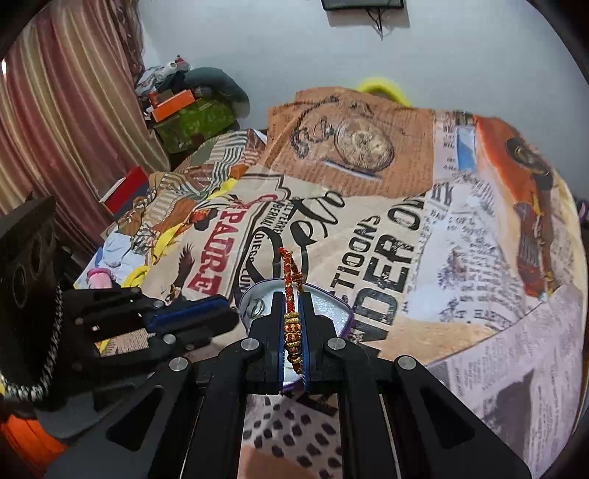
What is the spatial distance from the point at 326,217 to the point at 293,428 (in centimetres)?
25.0

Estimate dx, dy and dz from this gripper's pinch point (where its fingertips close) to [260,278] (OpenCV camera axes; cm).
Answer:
(-2.9, 0.1, 11.3)

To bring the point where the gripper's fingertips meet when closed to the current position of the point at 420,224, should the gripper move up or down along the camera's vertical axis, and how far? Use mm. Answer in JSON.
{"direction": "up", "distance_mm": 59}

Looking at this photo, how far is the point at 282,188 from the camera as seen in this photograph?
423mm

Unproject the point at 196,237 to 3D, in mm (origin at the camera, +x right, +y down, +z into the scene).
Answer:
(-122, -9, 292)

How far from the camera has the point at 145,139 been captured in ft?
4.323

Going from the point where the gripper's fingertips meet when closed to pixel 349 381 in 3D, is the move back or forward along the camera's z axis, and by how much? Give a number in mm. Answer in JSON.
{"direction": "back", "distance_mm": 70}

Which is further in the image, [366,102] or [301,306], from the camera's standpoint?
[366,102]

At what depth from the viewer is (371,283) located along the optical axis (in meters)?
0.203

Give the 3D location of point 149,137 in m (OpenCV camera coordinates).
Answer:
(-1.022, -0.787, 1.330)

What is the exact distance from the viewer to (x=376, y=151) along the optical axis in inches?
16.27

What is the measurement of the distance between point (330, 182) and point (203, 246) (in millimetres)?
249

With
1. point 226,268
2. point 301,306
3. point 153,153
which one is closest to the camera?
point 301,306

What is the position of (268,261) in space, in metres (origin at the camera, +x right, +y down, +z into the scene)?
(-0.021, 0.020, 0.249)

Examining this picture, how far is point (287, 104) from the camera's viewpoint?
18.34 inches

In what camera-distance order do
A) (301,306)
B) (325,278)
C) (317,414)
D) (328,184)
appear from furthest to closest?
(328,184), (325,278), (317,414), (301,306)

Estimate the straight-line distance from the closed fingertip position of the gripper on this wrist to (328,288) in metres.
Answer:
0.099

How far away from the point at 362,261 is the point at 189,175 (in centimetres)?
85.0

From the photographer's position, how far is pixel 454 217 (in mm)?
226

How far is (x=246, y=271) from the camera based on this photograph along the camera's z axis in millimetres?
251

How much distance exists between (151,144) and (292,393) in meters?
1.799

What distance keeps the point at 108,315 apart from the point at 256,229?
197 mm

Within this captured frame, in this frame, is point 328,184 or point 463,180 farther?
point 328,184

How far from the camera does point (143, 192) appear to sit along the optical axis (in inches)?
33.48

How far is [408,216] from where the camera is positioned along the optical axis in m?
0.237

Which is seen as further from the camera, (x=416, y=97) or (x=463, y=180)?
(x=416, y=97)

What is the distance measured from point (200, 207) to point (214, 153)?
70.9 centimetres
